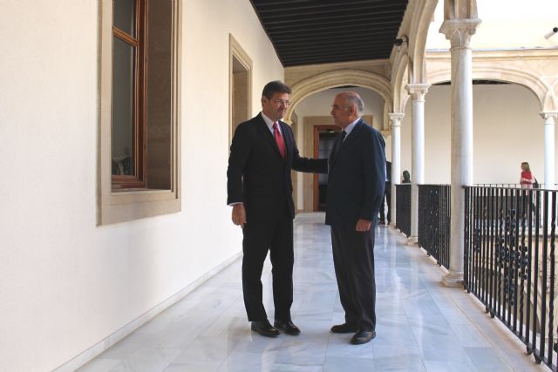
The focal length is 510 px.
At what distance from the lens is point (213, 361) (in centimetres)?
280

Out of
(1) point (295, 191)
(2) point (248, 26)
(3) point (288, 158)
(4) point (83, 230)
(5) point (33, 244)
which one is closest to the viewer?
(5) point (33, 244)

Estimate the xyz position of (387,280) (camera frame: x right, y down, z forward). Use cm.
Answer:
(108, 95, 509)

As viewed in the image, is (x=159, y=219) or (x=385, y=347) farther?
(x=159, y=219)

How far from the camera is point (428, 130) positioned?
15.5 m

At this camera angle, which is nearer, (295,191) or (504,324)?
(504,324)

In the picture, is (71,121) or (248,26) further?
(248,26)

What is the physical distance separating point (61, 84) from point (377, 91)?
1064cm

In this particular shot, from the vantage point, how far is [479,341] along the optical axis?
10.4 feet

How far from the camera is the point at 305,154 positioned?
1573cm

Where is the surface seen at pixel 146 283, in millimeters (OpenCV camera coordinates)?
(-927, 681, 3559)

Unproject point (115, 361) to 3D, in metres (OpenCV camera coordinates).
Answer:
(-0.90, 0.96, 2.80)

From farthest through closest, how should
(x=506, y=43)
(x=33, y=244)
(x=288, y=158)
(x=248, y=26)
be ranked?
(x=506, y=43) > (x=248, y=26) > (x=288, y=158) > (x=33, y=244)

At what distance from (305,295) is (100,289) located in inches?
79.0

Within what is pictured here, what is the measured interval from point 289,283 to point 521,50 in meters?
11.4

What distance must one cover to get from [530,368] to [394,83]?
941 centimetres

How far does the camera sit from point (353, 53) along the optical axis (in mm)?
11109

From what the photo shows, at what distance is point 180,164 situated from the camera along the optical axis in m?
4.25

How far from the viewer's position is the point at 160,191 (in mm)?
3816

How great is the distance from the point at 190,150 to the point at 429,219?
353cm

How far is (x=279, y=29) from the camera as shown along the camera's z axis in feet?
29.3

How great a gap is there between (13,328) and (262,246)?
4.93 feet

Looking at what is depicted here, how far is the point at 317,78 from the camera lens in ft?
40.0
